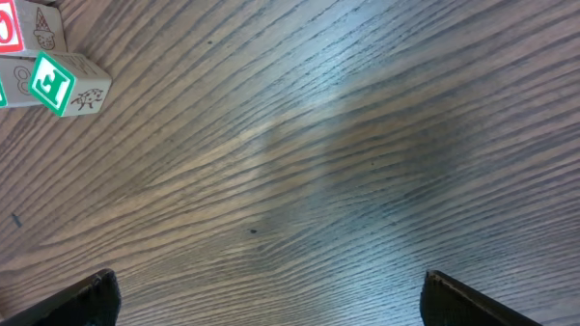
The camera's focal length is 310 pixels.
Tell me whether the red-faced cube at 21,23 sits left of the fingers. Answer yes or no.
Yes.
What's the depth to the red-faced cube at 21,23? (Unit: centimetres)
Close to 18.7 centimetres.
